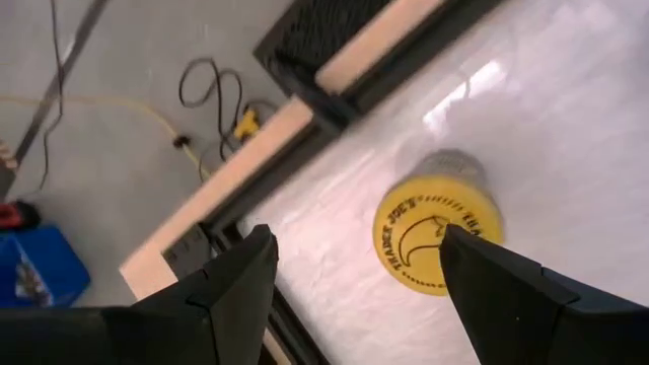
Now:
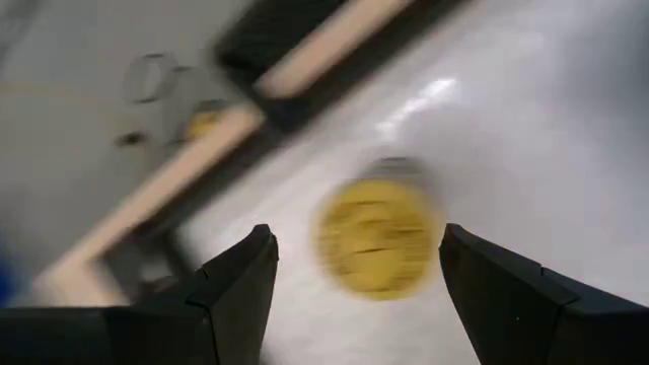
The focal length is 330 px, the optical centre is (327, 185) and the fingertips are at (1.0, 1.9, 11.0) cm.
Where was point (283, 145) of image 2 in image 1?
[339, 138]
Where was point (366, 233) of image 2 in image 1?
[424, 227]
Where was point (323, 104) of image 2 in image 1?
[373, 98]
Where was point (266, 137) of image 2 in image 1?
[321, 131]
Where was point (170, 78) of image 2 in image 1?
[218, 82]
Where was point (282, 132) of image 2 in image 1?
[336, 125]
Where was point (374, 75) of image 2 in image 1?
[422, 68]
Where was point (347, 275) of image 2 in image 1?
[402, 269]
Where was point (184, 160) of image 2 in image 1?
[242, 155]
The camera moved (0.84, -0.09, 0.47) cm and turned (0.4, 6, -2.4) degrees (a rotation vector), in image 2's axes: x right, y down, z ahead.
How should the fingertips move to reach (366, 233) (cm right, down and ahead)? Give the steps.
Same point in image 1: (424, 227)
Lens distortion: small
With the camera's turn undone = (424, 227) rotated by (-0.4, -6, 2.4) degrees = (386, 232)
Shift in x = 386 - 366 = 20 px
Pixels from centre = 386 - 327 = 59 px
Depth = (focal length * move right - pixels from centre * move ahead) / shift = (330 * 0.84 - 59 * 0.47) / 20 = (277.2 - 27.73) / 20 = 249.47 / 20 = 12.5 cm
Right of the camera = (x - centre x) * depth / focal length = (366 - 327) * 12.5 / 330 = 1.5 cm
Down from the camera = (y - centre y) * depth / focal length = (233 - 185) * 12.5 / 330 = 1.8 cm
From the fingertips = (right, down, depth) - fingertips = (1.5, 1.8, 12.5) - (1.0, 1.9, 11.0) = (0.5, -0.1, 1.5) cm
Between the fingers? maybe
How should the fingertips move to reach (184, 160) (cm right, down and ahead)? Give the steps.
Same point in image 1: (242, 155)
Lens distortion: small, but the shift is too small to rely on once the turn is undone
Estimated depth ~ 24.1 cm
Right of the camera ~ -10.6 cm
Down from the camera ~ -1.8 cm
From the fingertips = (right, down, depth) - fingertips = (-10.6, -1.8, 24.1) - (1.0, 1.9, 11.0) = (-11.6, -3.7, 13.1) cm
Between the fingers? no
